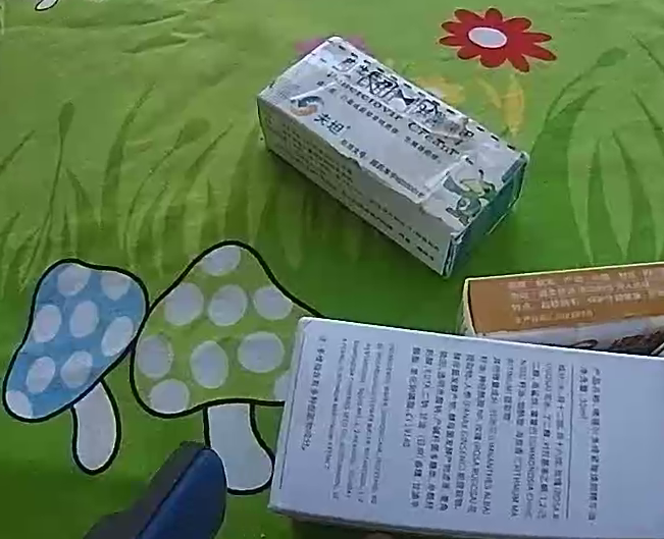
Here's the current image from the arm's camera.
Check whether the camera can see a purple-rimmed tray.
No
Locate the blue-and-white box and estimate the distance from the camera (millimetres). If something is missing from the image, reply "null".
x=393, y=150, 163 mm
